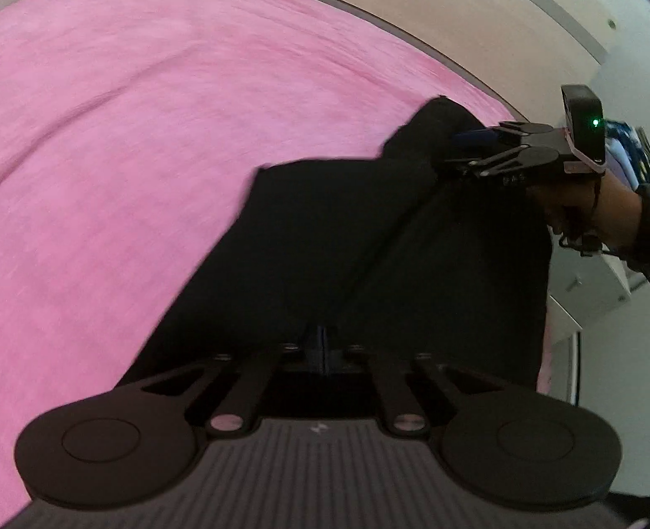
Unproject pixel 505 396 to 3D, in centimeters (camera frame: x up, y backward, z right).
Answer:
(-3.3, -6.6, 4.6)

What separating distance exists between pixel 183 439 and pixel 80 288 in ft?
0.38

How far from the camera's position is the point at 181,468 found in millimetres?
45

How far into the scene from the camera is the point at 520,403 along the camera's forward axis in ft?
0.20

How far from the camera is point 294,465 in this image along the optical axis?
0.05 meters

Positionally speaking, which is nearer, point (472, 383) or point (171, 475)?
point (171, 475)

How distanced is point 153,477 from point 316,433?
3.5cm

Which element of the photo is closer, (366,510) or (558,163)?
(366,510)

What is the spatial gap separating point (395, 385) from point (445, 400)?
0.01 m

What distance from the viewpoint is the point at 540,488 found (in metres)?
0.04

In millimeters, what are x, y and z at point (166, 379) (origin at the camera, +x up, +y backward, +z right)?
(-32, -78, -45)

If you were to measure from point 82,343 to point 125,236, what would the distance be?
0.06 meters

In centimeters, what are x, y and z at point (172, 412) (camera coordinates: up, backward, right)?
(-3.4, -6.1, -3.5)

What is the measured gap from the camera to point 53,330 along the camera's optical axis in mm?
107

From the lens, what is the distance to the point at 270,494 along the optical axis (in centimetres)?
4.3

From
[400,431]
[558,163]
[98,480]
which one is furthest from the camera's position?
[558,163]

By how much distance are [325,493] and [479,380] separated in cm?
5.8

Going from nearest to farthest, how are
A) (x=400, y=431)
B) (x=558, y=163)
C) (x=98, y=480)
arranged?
(x=98, y=480) < (x=400, y=431) < (x=558, y=163)

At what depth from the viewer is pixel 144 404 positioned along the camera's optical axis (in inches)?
2.46

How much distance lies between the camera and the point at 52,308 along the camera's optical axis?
0.364 ft

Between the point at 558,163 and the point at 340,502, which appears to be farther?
the point at 558,163

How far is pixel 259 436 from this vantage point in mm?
58

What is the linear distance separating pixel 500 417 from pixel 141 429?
0.08 m
